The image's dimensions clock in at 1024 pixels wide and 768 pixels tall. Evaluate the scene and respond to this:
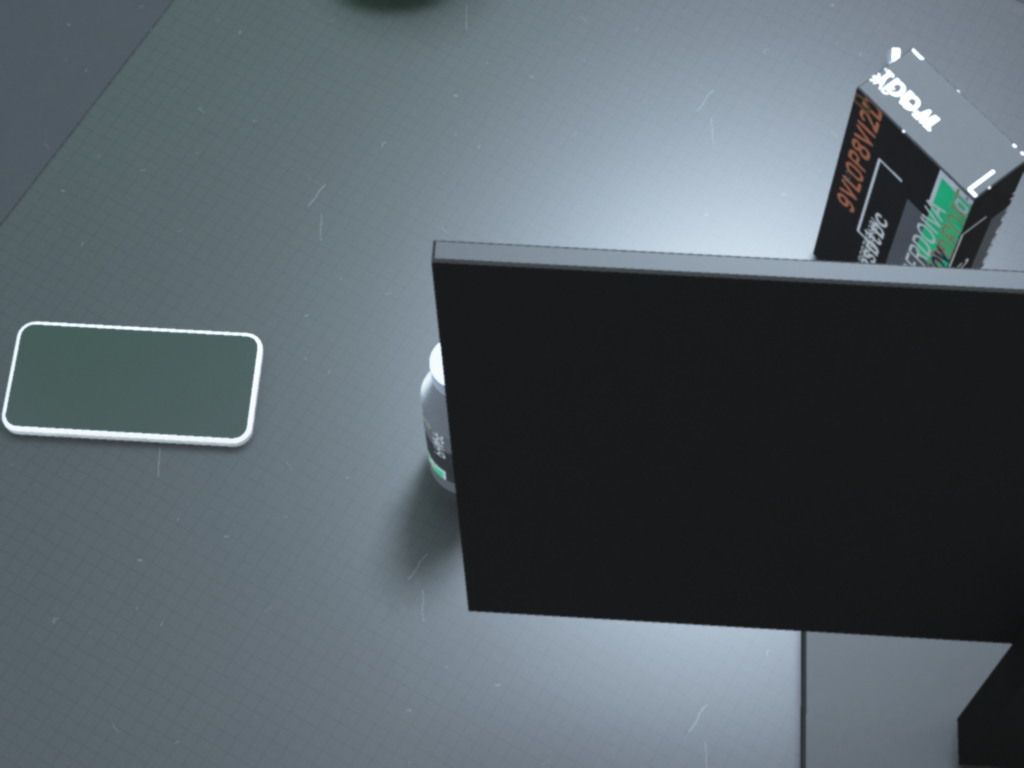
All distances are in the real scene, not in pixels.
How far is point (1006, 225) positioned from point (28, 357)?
59.0 cm

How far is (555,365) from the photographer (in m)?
0.68

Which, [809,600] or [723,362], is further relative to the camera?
[809,600]

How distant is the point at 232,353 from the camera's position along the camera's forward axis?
114.0 cm

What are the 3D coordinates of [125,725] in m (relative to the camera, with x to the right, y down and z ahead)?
(-0.210, 0.185, 1.056)

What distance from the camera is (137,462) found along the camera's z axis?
3.678 feet

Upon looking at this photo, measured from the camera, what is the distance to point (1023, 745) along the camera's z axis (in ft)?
3.24

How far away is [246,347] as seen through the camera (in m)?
1.14

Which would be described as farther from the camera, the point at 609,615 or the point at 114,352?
the point at 114,352

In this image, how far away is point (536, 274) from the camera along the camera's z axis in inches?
24.31

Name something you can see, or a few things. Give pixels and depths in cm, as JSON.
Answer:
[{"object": "box", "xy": [917, 174], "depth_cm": 101.1}]

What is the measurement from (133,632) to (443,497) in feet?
0.62

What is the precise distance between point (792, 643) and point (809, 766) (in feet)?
0.23

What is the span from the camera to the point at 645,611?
0.92 meters

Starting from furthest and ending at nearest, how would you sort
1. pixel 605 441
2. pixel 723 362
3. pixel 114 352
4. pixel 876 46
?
pixel 876 46, pixel 114 352, pixel 605 441, pixel 723 362

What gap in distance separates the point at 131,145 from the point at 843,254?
0.44 m

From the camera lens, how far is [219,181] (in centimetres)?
119.9

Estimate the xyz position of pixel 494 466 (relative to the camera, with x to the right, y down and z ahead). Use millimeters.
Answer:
(-7, 32, 766)
